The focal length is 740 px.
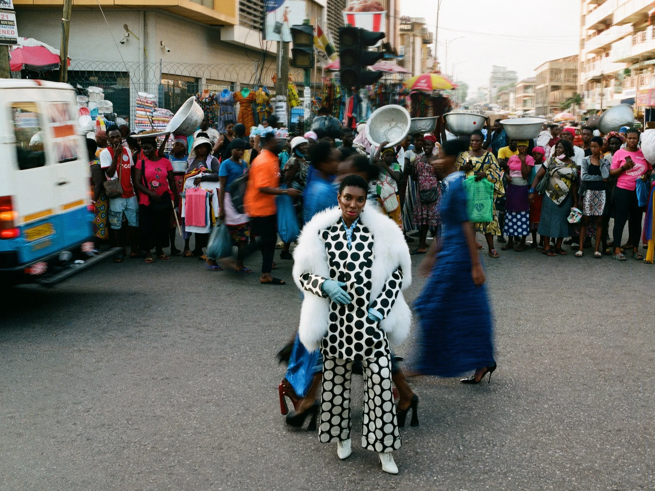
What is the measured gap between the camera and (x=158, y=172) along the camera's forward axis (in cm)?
932

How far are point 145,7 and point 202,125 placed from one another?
20.2 ft

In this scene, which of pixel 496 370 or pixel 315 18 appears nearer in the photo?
pixel 496 370

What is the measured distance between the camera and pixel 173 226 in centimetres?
1013

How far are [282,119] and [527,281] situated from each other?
6967mm

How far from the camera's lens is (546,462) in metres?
3.83

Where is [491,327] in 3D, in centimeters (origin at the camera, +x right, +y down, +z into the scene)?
(107, 54, 484)

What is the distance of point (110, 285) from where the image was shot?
8201 mm

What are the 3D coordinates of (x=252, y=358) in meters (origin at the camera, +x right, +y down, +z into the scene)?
(-0.57, 0.86, 5.61)

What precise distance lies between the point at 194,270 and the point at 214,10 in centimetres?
1326

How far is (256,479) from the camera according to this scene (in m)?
3.64

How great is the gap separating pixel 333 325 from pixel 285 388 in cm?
81

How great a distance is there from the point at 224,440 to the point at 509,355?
257 cm

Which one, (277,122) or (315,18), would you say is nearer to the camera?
(277,122)

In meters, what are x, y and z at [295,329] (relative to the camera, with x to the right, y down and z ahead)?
(-0.26, 0.68, 5.98)

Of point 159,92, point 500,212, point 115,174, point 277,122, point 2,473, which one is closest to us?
point 2,473

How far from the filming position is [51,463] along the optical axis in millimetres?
3804

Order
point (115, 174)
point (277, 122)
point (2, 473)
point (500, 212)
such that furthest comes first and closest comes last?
point (277, 122) > point (500, 212) > point (115, 174) > point (2, 473)

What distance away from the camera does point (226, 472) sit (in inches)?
146

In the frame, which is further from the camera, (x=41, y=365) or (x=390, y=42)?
(x=390, y=42)

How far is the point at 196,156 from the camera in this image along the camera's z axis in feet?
32.0

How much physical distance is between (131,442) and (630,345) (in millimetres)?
4068

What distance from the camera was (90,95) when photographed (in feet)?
49.3
